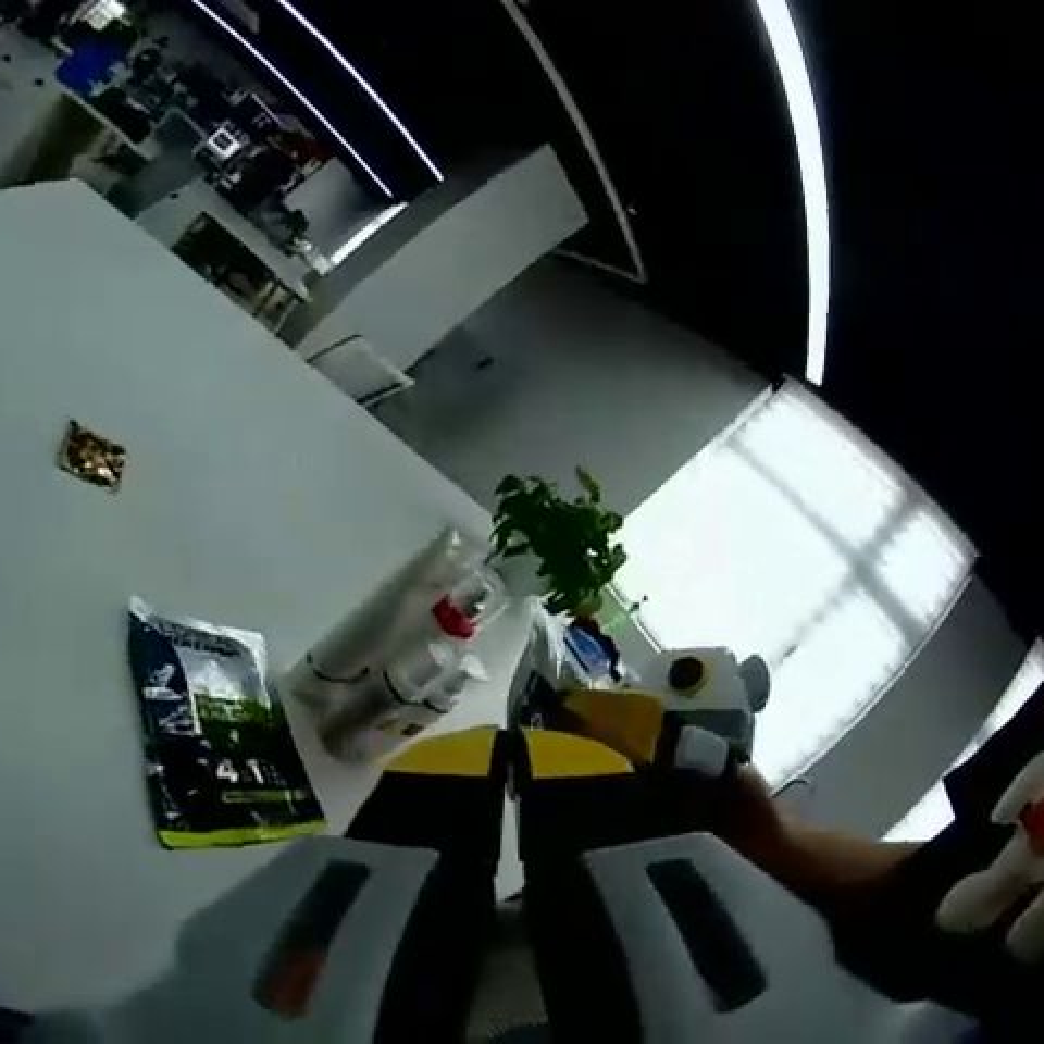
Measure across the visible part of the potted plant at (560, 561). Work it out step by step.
True span ≈ 32.2 cm
Edge pixels: (550, 483), (567, 612)
Apparent span = sqrt((567 - 550)^2 + (612 - 483)^2) = 130 px
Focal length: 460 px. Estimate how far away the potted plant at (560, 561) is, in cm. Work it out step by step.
Distance from the camera = focal length * true span / apparent span = 460 * 32.2 / 130 = 113.9 cm
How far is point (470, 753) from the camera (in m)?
0.097
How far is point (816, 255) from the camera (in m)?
1.375
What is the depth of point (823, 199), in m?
1.097
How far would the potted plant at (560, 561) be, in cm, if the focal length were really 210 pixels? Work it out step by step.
Distance from the camera = focal length * true span / apparent span = 210 * 32.2 / 130 = 52.0 cm
